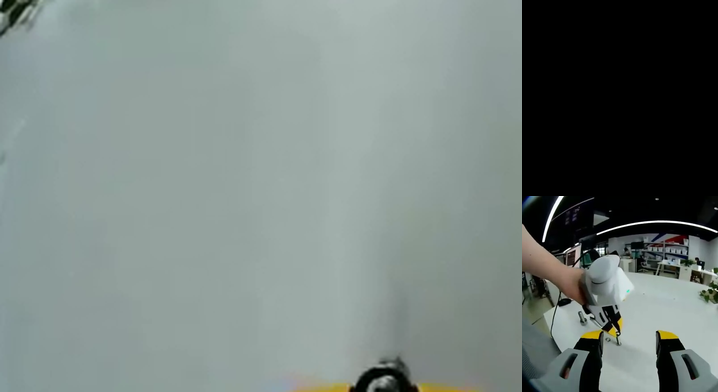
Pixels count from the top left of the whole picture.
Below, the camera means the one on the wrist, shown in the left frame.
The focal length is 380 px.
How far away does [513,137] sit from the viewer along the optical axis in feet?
0.591

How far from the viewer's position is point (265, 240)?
21.9 cm

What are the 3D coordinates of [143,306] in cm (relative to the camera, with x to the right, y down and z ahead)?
(-8.2, 7.1, 24.0)

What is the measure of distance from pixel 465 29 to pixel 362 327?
20.3 centimetres

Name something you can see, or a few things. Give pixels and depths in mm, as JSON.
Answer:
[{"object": "white table", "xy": [283, 140], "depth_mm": 234}]

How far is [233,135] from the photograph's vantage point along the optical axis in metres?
0.250

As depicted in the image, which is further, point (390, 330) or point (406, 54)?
point (406, 54)

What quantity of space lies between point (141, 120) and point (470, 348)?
0.275 m

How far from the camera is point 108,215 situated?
27.4 centimetres

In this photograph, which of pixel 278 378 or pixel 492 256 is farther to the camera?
pixel 278 378

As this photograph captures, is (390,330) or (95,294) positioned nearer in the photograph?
(390,330)

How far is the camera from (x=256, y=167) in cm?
23.6

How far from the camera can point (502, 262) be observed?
0.165 m

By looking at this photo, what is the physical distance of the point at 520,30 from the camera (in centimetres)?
19.6

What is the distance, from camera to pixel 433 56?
21.4cm

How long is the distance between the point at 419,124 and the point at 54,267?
301 mm

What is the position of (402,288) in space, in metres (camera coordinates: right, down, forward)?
(0.072, 0.048, 0.182)

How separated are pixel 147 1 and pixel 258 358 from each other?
35.0cm
